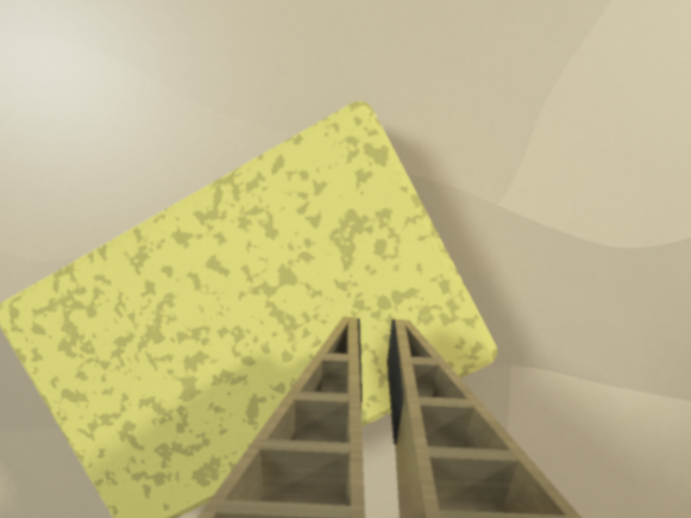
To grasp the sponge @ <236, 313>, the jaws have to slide left.
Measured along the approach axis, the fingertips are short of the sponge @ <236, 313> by 1.4 centimeters.
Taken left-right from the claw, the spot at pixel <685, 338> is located 9.0 centimeters to the right.
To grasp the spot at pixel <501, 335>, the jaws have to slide right.
